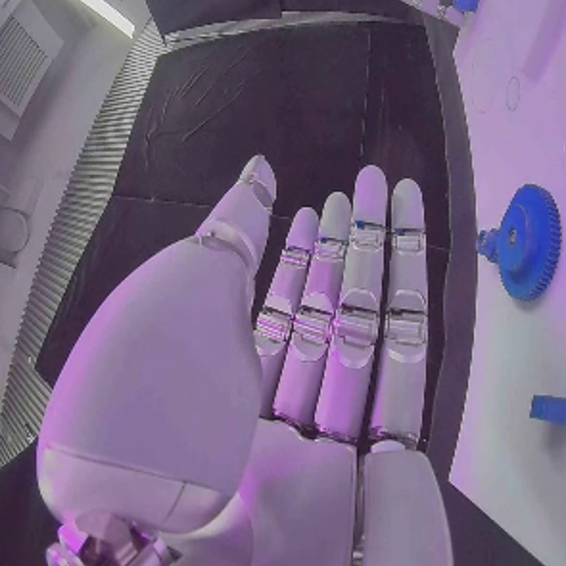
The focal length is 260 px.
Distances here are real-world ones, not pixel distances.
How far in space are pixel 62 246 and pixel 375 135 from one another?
1408 mm

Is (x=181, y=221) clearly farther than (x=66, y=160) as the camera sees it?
No

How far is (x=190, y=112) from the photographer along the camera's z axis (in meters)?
0.95

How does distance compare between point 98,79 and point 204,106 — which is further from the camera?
point 98,79

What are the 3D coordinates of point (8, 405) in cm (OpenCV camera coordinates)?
(-135.8, 55.2, 77.7)

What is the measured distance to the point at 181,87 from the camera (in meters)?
1.00

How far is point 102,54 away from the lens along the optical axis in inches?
51.97

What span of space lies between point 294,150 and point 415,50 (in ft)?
1.96

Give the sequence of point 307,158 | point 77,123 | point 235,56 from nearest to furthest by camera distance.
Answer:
point 307,158, point 235,56, point 77,123

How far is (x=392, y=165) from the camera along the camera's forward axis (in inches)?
27.69

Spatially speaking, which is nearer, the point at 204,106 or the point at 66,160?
the point at 204,106

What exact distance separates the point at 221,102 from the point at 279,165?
0.38 meters

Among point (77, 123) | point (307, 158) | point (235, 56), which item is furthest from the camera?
point (77, 123)

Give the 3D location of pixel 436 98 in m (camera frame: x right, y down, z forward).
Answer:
(0.531, -0.462, 0.719)

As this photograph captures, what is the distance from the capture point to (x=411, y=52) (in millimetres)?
788

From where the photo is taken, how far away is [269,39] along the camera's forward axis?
3.147 feet

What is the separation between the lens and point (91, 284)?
83.8 centimetres

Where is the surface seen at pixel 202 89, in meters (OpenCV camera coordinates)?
(-0.320, -0.676, 0.962)

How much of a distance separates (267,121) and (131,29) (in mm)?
1433

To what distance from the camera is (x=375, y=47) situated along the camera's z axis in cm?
82.7

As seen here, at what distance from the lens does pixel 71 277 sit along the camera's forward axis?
87.0cm

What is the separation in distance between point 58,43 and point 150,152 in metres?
1.44

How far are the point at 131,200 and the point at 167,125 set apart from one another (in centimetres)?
31.2
